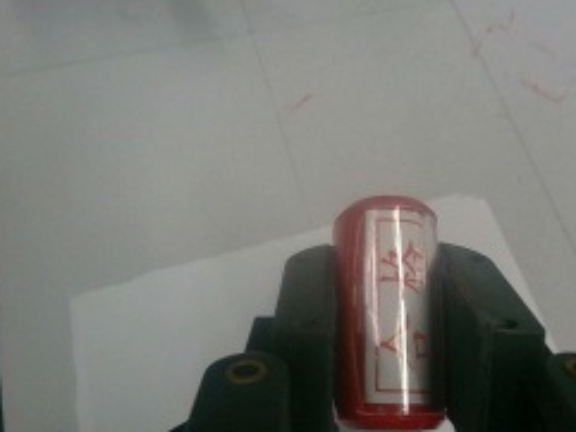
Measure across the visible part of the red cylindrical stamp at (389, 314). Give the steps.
True size: about 4.2 cm
Edge pixels: (389, 196), (389, 428)
Size in the image = 428 - 196 = 232 px
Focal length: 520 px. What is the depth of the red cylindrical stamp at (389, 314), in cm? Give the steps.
Distance = focal length * true size / size in the image = 520 * 4.2 / 232 = 9.4 cm
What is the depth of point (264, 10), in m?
0.222
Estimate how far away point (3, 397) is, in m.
0.157
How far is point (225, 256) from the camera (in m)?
0.178
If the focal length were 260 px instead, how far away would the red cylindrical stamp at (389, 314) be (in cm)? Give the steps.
Distance = focal length * true size / size in the image = 260 * 4.2 / 232 = 4.7 cm
